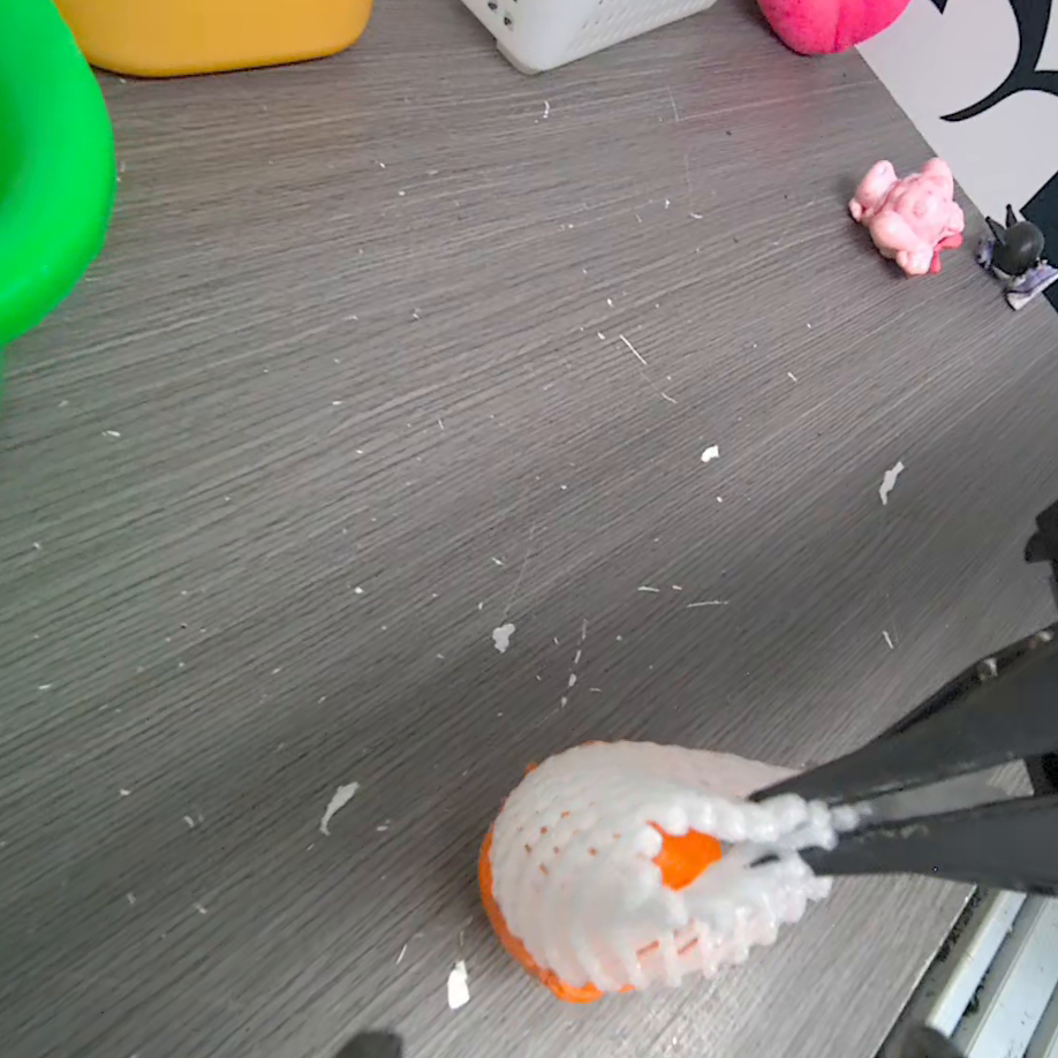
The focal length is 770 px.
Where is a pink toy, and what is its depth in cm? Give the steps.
Pixel: (906, 209)
Edges: (869, 170), (958, 246)
Apparent size = sqrt((958 - 869)^2 + (246 - 170)^2) = 117 px
True size: about 7.0 cm
Distance = focal length * true size / apparent size = 770 * 7.0 / 117 = 46.1 cm
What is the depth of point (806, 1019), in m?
0.27
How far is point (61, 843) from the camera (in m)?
0.19
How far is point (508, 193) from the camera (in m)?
0.35
